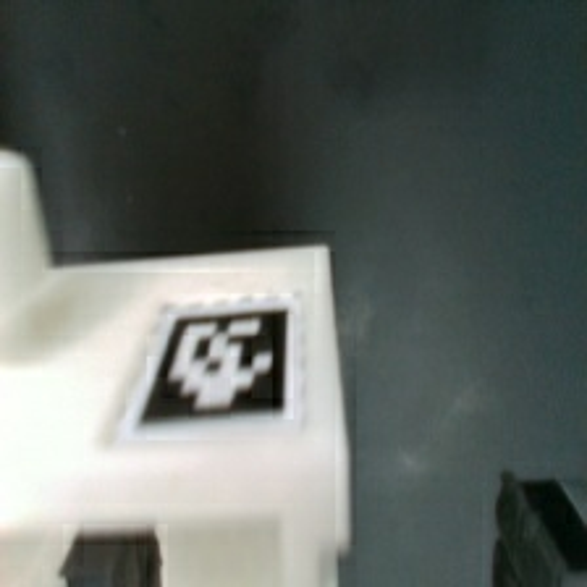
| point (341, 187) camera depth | 14.1 centimetres |
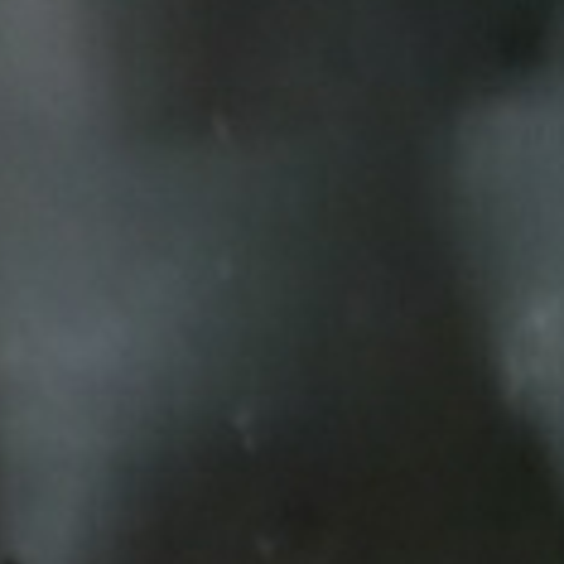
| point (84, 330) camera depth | 11.0 centimetres |
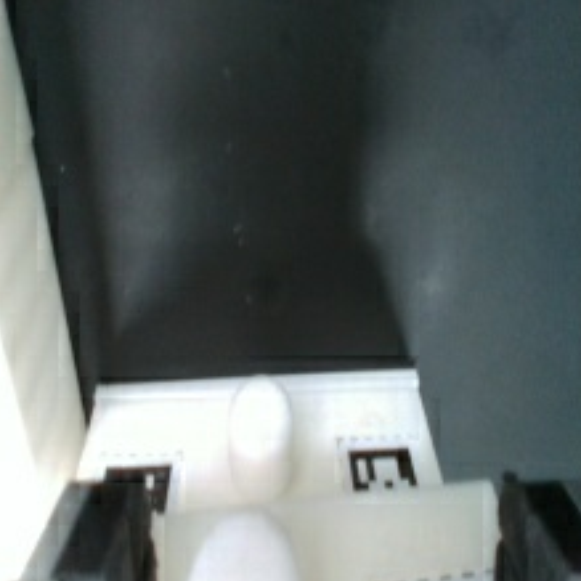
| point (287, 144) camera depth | 12.3 centimetres |
